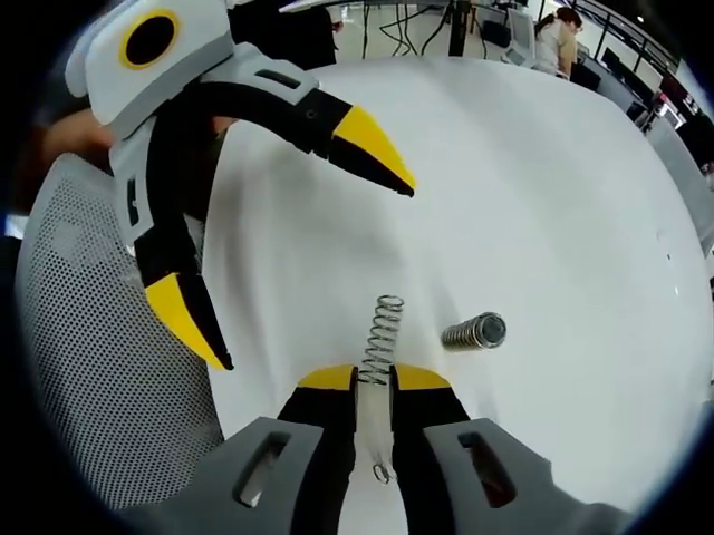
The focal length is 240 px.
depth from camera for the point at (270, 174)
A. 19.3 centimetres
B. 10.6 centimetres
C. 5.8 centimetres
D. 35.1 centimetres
A
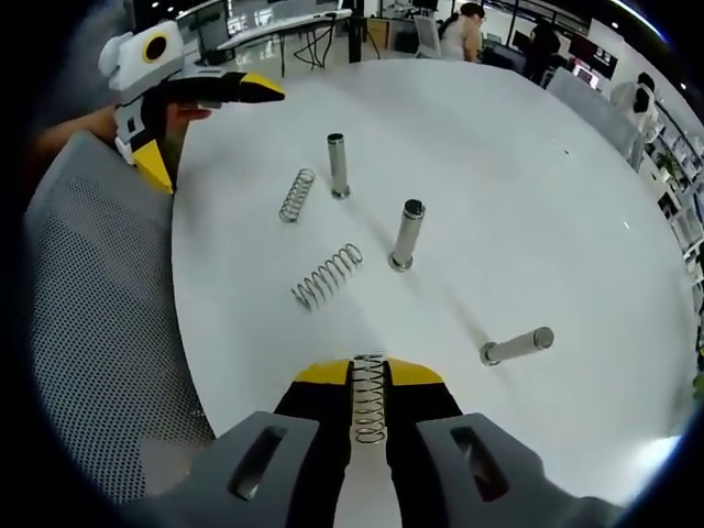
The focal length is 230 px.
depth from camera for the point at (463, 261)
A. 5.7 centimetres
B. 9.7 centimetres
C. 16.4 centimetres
C
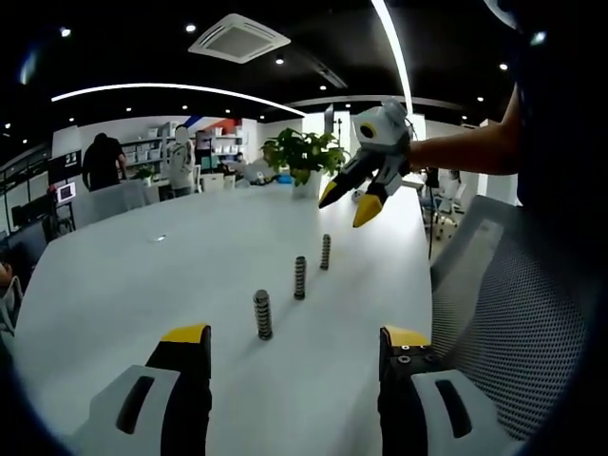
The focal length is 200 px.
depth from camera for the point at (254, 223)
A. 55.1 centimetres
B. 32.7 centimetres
A
